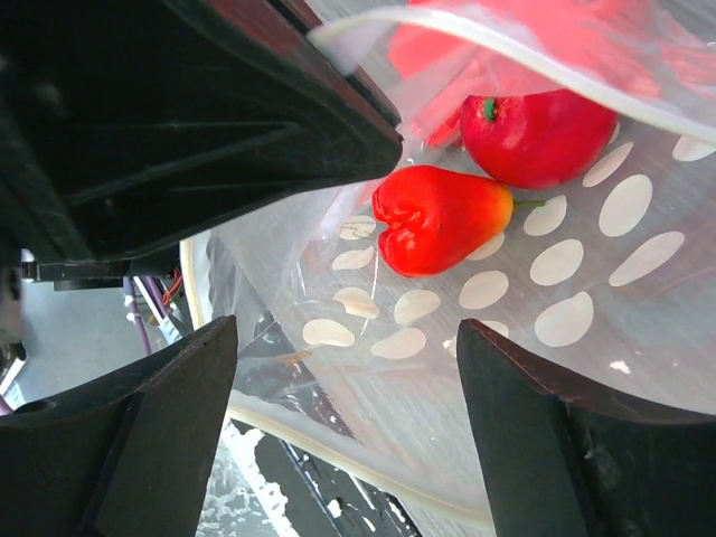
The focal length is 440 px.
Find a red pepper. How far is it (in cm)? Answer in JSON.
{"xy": [441, 213], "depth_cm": 23.6}
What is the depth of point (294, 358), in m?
0.391
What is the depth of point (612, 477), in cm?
6.1
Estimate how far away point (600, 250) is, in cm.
26.5
